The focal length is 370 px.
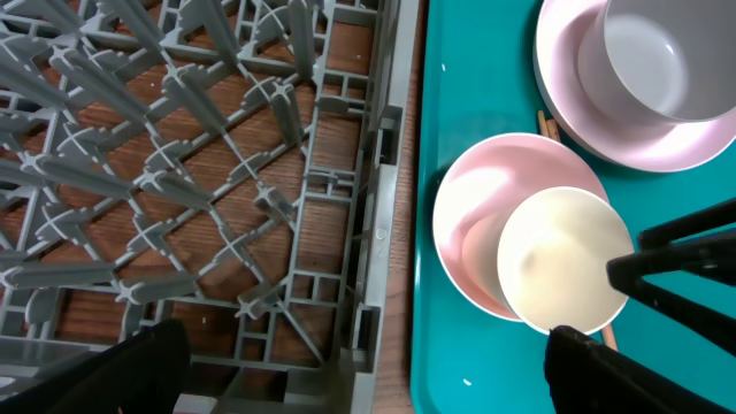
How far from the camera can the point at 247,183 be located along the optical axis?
268mm

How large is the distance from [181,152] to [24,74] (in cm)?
9.3

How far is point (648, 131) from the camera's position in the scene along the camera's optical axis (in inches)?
11.65

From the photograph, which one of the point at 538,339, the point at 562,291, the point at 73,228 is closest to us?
the point at 562,291

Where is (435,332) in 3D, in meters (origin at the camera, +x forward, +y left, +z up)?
(0.271, -0.048, -0.090)

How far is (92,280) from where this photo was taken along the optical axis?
23.0 centimetres

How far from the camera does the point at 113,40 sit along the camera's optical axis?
25.3cm

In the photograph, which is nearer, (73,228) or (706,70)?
(73,228)

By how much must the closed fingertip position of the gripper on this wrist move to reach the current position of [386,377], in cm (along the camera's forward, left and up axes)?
(16.8, -1.3, -8.6)

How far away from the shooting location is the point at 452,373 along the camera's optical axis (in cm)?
26.9

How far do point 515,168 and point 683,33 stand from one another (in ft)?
0.614

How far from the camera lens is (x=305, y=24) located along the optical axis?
206 millimetres

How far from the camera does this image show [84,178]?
0.203 m

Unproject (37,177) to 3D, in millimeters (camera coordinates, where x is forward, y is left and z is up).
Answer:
(236, 212, 20)

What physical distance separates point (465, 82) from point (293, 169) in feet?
0.496

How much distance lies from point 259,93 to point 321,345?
17.8cm

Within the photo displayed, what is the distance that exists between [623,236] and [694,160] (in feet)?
0.506

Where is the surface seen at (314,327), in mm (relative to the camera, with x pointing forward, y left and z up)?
(261, 39, -83)

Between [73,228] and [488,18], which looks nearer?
[73,228]

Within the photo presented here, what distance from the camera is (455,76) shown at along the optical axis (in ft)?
0.969

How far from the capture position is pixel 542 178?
0.890 ft

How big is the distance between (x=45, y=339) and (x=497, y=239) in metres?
0.292

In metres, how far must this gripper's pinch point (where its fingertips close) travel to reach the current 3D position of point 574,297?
0.168

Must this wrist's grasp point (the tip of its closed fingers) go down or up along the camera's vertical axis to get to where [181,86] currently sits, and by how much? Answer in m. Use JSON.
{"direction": "up", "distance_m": 0.097}

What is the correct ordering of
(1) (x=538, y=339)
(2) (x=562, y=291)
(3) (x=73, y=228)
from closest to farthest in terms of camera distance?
(2) (x=562, y=291), (3) (x=73, y=228), (1) (x=538, y=339)

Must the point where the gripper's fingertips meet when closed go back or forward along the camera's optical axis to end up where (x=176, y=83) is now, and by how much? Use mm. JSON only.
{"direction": "forward", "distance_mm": 93}

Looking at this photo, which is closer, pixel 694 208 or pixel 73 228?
pixel 73 228
